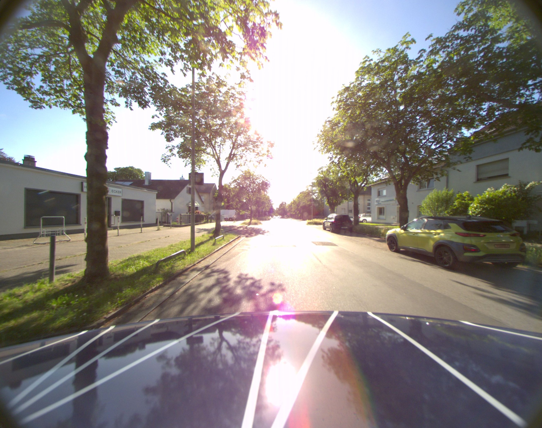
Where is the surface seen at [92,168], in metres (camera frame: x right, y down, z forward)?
(-3.40, -0.90, 3.61)

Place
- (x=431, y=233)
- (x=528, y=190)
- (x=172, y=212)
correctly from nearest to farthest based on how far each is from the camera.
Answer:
(x=431, y=233) → (x=528, y=190) → (x=172, y=212)

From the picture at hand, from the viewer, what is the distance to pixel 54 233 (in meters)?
10.3

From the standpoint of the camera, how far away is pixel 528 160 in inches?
484

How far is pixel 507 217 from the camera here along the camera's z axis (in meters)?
11.4

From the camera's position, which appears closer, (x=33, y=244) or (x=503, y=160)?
(x=33, y=244)

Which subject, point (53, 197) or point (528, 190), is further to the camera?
point (528, 190)

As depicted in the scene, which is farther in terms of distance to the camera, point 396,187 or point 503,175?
point 503,175

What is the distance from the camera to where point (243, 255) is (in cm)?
786

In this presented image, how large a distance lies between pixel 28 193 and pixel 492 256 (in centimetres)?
1828

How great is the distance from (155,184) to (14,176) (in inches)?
740

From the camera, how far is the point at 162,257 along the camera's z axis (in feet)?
21.3

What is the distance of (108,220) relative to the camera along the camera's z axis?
45.1 ft

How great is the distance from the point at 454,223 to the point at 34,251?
578 inches

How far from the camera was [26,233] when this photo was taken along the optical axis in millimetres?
9174

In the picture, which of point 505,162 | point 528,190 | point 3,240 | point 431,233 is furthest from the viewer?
point 505,162

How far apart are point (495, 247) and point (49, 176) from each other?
1848 cm

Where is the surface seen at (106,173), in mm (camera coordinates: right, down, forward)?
(-52771, -13617, 60721)

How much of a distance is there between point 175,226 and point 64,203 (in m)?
8.41

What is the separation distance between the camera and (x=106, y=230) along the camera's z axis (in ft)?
44.0

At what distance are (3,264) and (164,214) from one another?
17.8 m

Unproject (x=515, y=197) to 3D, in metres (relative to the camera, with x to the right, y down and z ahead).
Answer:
(15.59, -1.21, 12.17)

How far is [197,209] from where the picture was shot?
29778 mm
